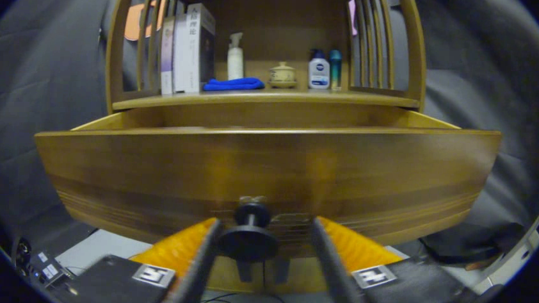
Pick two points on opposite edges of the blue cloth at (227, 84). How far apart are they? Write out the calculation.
Real size ≈ 14.3 cm
Opposite edges: (203, 85), (263, 83)
Size in the image = sqrt((263 - 203)^2 + (85 - 83)^2) = 60 px
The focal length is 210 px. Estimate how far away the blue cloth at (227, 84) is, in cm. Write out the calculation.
Depth = focal length * real size / size in the image = 210 * 14.3 / 60 = 50.0 cm
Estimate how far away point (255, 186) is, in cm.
13.7
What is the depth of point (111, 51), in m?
0.24
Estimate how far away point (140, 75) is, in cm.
35.7
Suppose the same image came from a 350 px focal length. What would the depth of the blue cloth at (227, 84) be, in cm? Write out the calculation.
Depth = focal length * real size / size in the image = 350 * 14.3 / 60 = 83.4 cm
